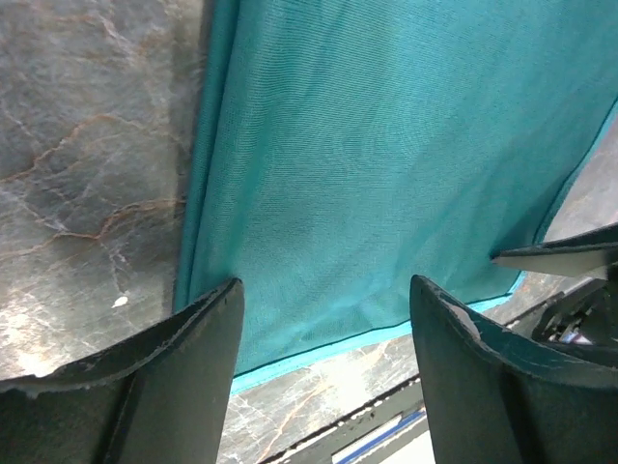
how far away is the spot at <234, 171> from the camera in this shot
(Unit: cm) No need to be exact. Return JSON.
=> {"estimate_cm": 12}
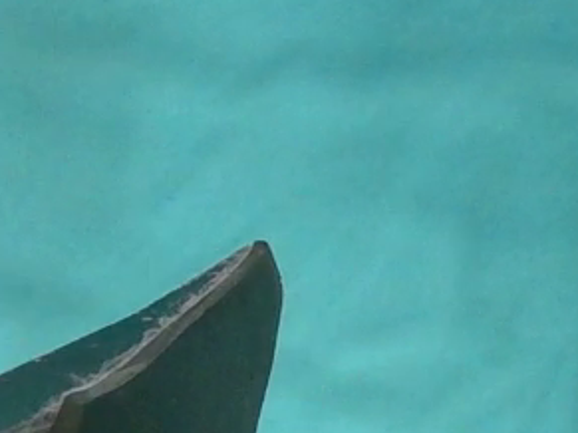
how far away is the spot at <433, 58> from the camera in this shot
(Unit: cm) No need to be exact. Return JSON.
=> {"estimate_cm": 28}
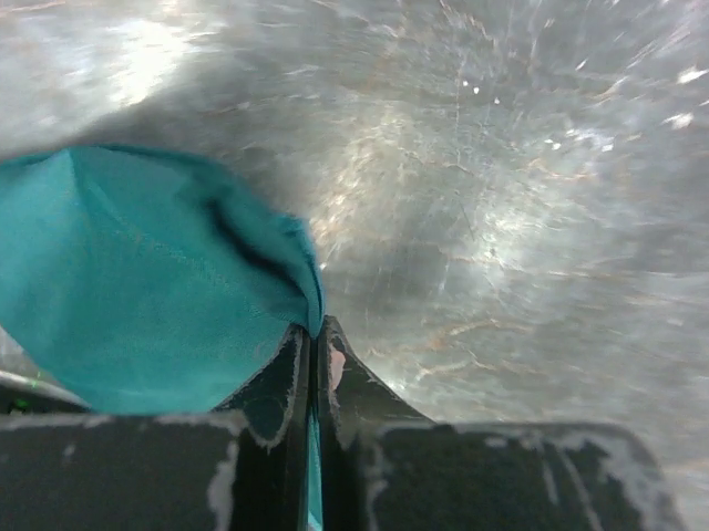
how far away is the spot at <100, 367> from the camera in this shot
(Unit: cm) No need to be exact. Return JSON.
=> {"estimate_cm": 26}
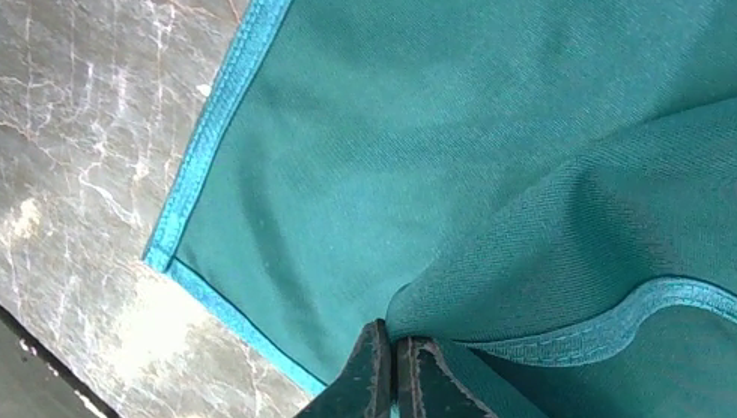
how far away is the spot at <605, 44> from the camera in this shot
(Unit: cm) No need to be exact. Return JSON.
=> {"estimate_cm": 16}
